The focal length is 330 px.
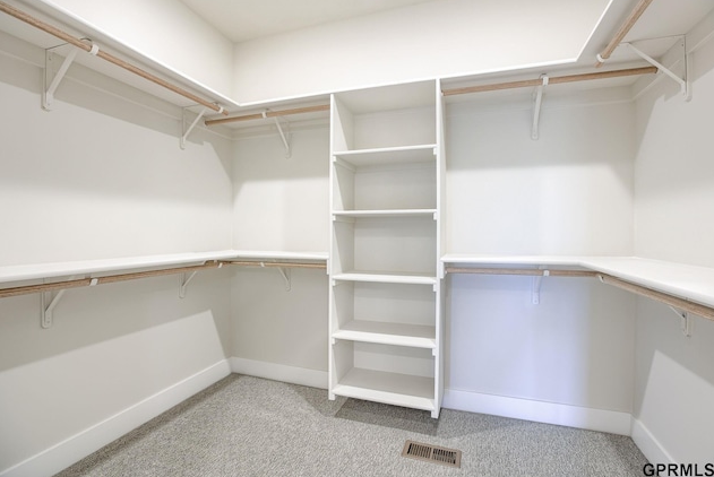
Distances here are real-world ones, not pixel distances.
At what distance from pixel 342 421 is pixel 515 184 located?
2.00 m

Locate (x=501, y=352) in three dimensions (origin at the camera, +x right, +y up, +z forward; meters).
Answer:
(1.02, -0.80, 2.33)

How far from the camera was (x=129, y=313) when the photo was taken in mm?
2153

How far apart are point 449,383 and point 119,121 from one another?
2.85m

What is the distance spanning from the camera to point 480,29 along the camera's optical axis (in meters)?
2.33

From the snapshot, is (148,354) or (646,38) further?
(148,354)

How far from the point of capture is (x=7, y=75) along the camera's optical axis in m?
1.59

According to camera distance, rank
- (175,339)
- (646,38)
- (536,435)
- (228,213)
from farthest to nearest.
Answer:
1. (228,213)
2. (175,339)
3. (536,435)
4. (646,38)

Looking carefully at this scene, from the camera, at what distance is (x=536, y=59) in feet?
7.30

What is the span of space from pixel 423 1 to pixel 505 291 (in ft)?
7.18

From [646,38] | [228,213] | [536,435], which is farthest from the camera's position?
[228,213]

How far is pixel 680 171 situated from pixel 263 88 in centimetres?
294

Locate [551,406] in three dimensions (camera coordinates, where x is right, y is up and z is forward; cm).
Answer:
(130, -112, 221)

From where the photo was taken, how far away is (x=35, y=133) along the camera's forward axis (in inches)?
66.6

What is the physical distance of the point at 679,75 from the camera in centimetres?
163

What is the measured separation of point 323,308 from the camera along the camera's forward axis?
9.02ft

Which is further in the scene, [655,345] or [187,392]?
[187,392]

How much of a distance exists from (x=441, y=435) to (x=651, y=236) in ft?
5.58

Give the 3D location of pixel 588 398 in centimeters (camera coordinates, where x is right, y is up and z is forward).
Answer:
(151, -104, 215)

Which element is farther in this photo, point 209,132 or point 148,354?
point 209,132

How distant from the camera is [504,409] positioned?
231cm

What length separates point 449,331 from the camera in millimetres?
2423

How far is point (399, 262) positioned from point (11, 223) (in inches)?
87.0
